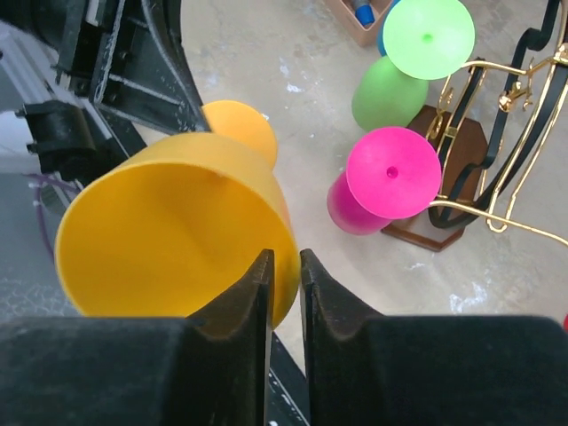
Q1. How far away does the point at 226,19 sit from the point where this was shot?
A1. 23.3 in.

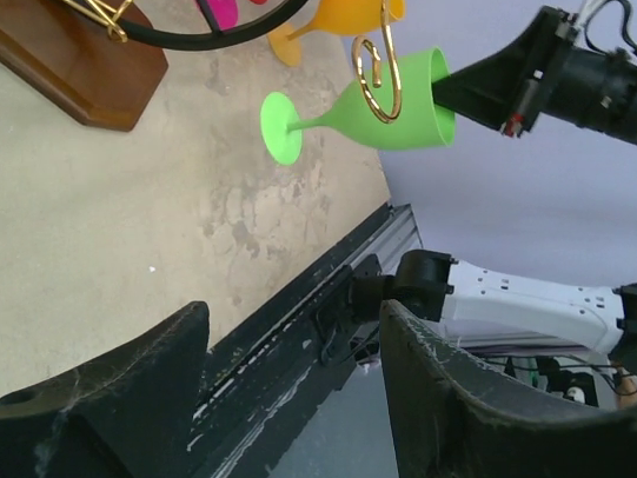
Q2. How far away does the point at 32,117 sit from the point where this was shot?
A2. 13.5 in.

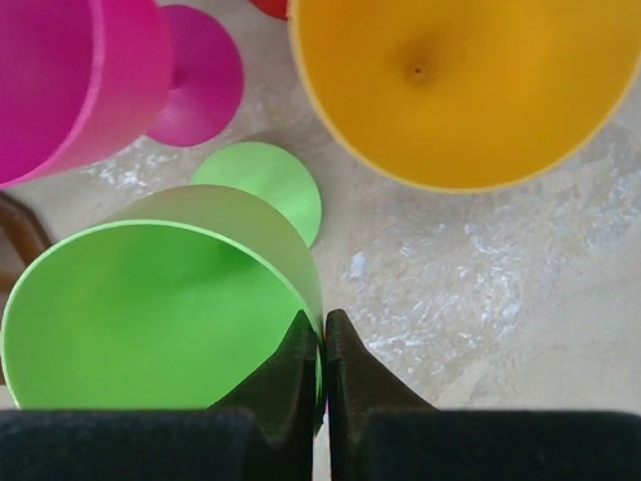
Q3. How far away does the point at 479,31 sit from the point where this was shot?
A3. 7.6 in.

